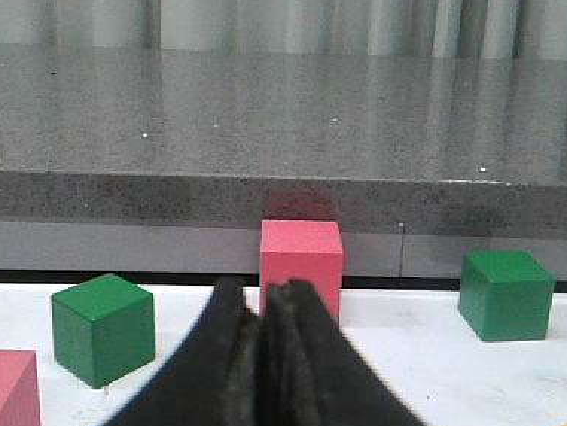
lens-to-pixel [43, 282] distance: 60.1 centimetres
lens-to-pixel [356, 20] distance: 117.5 centimetres
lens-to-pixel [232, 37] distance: 119.6 centimetres
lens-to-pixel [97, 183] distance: 56.7 centimetres
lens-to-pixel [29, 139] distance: 64.3 centimetres
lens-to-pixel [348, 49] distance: 119.4 centimetres
